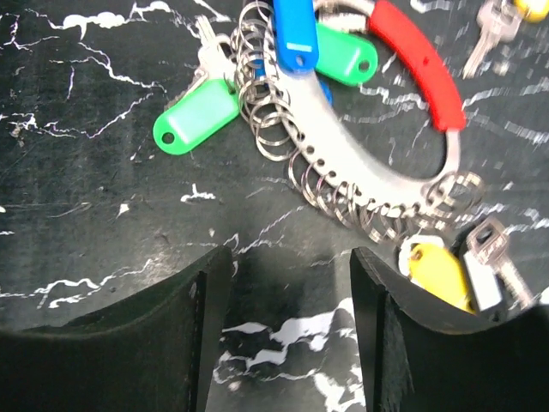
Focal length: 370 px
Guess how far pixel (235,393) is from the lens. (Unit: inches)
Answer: That's 6.8 inches.
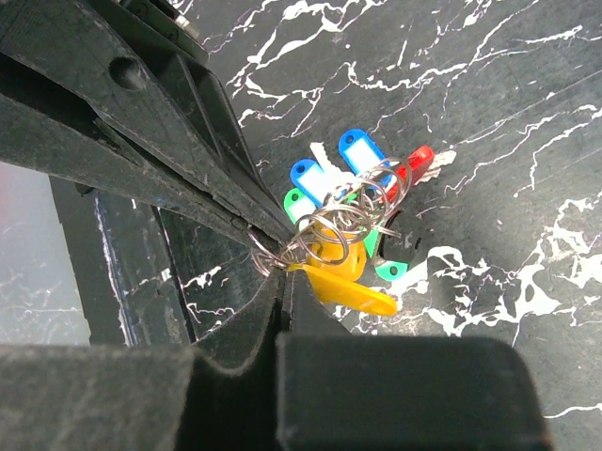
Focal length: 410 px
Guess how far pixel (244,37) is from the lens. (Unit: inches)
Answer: That's 13.1 inches.
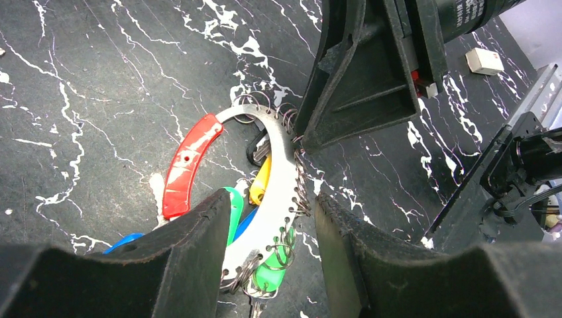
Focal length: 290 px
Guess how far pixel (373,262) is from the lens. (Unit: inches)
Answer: That's 2.4 inches.
